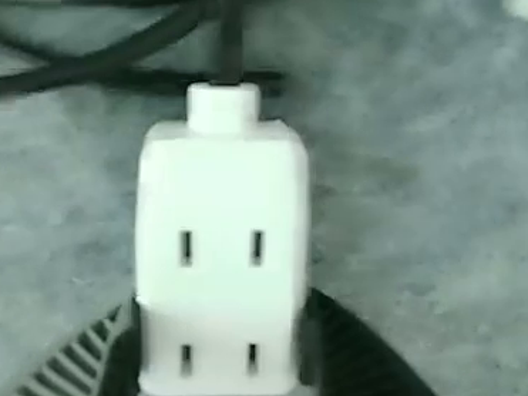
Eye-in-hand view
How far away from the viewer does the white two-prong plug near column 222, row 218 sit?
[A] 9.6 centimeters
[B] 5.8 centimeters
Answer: A
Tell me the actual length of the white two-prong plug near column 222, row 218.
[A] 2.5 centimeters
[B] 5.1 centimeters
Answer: B
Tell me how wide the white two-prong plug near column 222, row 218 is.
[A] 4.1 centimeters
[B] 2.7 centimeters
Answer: B
